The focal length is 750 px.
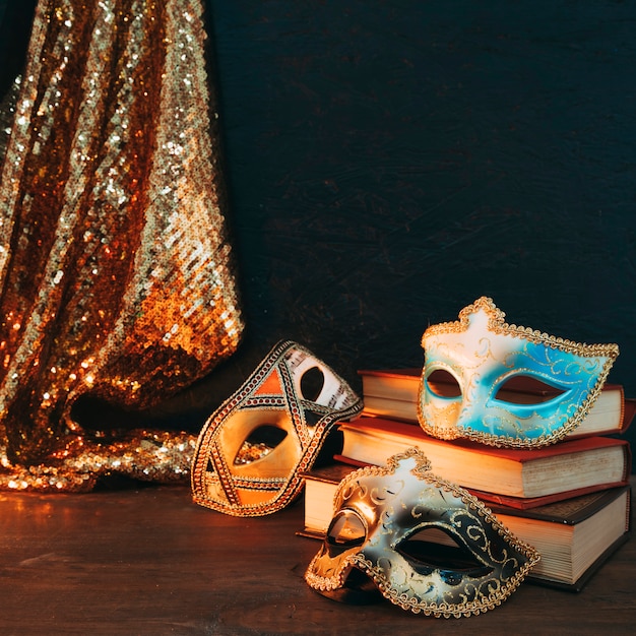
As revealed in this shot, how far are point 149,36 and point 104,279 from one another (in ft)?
1.39

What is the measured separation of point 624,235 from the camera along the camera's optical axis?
121cm

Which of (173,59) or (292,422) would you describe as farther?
(173,59)

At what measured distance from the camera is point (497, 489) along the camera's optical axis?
30.2 inches

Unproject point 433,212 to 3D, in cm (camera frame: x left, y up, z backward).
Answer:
(-19, 18, -125)

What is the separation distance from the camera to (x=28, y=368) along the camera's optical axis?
48.4 inches

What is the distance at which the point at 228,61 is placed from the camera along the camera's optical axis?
4.31 ft

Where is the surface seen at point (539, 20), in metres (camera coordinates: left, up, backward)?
(-0.37, 0.49, -1.23)

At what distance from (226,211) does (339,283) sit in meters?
0.23

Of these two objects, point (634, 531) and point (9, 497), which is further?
point (9, 497)

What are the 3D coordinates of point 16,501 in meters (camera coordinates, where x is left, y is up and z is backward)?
(0.43, -0.26, -1.07)

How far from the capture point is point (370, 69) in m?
1.27

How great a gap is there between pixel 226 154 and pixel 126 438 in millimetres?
517

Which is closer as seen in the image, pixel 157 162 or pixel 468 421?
pixel 468 421

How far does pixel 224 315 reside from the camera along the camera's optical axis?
1254 millimetres

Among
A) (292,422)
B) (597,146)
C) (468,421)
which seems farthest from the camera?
(597,146)

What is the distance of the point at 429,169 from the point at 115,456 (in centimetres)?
69

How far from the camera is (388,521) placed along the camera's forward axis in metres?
0.66

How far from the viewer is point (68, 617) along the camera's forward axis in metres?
0.64

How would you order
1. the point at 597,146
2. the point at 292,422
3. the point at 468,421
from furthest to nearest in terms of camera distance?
the point at 597,146 → the point at 292,422 → the point at 468,421

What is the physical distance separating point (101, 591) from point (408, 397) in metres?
0.44

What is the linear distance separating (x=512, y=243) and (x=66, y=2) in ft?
2.81

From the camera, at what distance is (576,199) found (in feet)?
4.00
